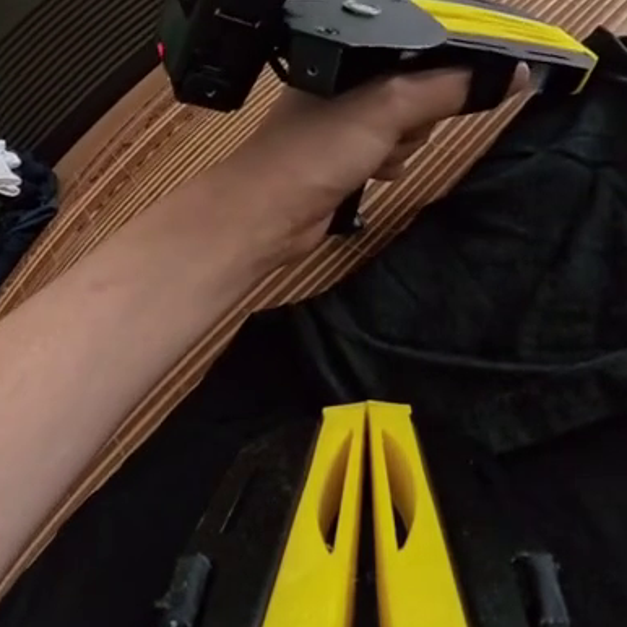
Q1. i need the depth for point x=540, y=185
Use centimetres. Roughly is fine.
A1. 30 centimetres

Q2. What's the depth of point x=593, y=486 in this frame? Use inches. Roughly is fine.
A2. 8 inches

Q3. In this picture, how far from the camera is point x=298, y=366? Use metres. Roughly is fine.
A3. 0.32 metres

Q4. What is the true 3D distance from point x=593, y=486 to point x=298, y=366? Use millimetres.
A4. 202 millimetres

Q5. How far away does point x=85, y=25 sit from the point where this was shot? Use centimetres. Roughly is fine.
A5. 117 centimetres

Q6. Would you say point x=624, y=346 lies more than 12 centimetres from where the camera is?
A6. yes

